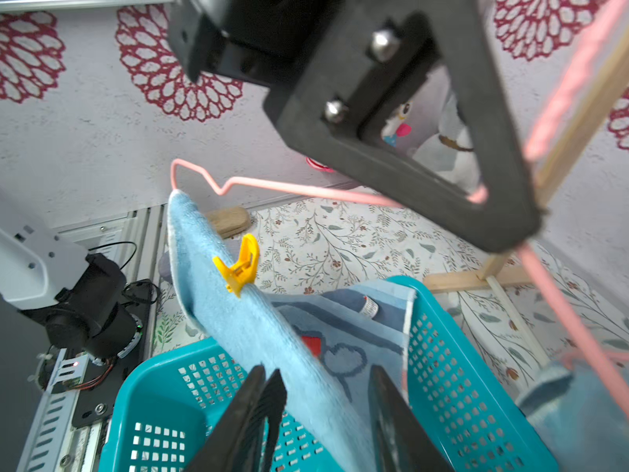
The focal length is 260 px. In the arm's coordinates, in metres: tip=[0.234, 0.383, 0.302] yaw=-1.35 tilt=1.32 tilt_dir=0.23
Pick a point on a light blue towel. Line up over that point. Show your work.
Light blue towel: at (261, 327)
Where the gripper would land: below the image
Gap right in the image ~ -0.037 m
Gap up in the image ~ 0.047 m
Image right, in the arm's axes = (cos(yaw), sin(yaw)) = (cos(-1.35), sin(-1.35)) = (0.219, -0.976)
Image up, in the arm's axes = (-sin(yaw), cos(yaw)) = (0.976, 0.219)
Move = gap right * image right + gap up * image up = -0.037 * (0.219, -0.976) + 0.047 * (0.976, 0.219) = (0.038, 0.046) m
New position = tip + move = (0.234, 0.383) + (0.038, 0.046) = (0.272, 0.429) m
Length of the move = sqrt(0.038**2 + 0.046**2) = 0.060 m
Lined up already (within 0.02 m)? 0.060 >= 0.02, so no
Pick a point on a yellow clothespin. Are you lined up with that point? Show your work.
Yellow clothespin: at (239, 264)
Where the gripper would land: below the image
Gap right in the image ~ -0.049 m
Gap up in the image ~ 0.069 m
Image right, in the arm's axes = (cos(yaw), sin(yaw)) = (cos(-1.35), sin(-1.35)) = (0.219, -0.976)
Image up, in the arm's axes = (-sin(yaw), cos(yaw)) = (0.976, 0.219)
Move = gap right * image right + gap up * image up = -0.049 * (0.219, -0.976) + 0.069 * (0.976, 0.219) = (0.057, 0.063) m
New position = tip + move = (0.234, 0.383) + (0.057, 0.063) = (0.291, 0.446) m
Length of the move = sqrt(0.057**2 + 0.063**2) = 0.085 m
Lined up (within 0.02 m)? 0.085 >= 0.02, so no
